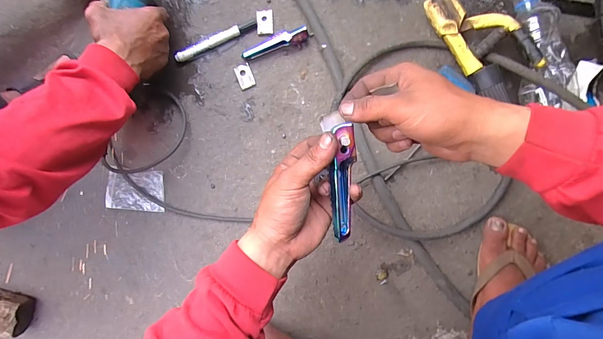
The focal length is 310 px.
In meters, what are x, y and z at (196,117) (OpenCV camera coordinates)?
(-0.169, -0.084, 0.506)

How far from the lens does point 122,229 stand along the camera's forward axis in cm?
51.3

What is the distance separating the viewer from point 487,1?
1.524 ft

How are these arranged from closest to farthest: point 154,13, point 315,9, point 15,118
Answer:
1. point 15,118
2. point 154,13
3. point 315,9

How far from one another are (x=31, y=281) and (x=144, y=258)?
19.7 centimetres

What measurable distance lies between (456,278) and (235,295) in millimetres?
377

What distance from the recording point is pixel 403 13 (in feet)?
1.562

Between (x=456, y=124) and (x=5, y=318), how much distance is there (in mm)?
696

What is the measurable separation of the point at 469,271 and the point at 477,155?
0.312m

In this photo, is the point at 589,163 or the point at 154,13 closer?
the point at 589,163

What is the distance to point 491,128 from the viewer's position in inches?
9.09

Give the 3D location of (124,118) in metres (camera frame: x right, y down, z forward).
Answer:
(-0.207, -0.060, 0.368)

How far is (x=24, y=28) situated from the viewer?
502 millimetres

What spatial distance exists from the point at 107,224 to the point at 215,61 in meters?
0.322

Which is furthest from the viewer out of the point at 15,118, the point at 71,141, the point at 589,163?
the point at 71,141

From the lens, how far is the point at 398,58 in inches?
18.98

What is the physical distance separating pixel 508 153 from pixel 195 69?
44.7 centimetres

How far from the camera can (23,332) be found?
0.524 meters

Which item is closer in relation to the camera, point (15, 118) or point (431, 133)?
point (431, 133)

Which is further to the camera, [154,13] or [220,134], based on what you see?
[220,134]

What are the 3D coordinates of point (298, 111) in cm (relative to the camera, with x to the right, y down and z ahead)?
(-0.5, -9.3, 50.1)

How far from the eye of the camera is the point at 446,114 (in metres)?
0.234

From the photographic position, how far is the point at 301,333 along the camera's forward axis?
1.659ft
